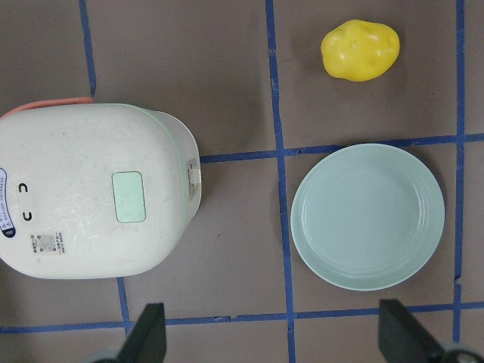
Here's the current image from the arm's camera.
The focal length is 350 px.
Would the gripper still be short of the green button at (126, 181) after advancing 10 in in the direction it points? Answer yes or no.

no

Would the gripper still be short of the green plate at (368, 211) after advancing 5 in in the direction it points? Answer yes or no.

yes

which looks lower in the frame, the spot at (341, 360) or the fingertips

In the frame, the spot at (341, 360) appears lower than the fingertips.

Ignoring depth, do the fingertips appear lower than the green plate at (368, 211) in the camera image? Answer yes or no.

Yes.

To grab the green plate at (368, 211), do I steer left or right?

Relative to the end effector, the green plate at (368, 211) falls on the right.

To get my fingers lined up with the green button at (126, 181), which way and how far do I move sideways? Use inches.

The lateral offset of the green button at (126, 181) from the gripper fingertips is 4.5 in to the left.

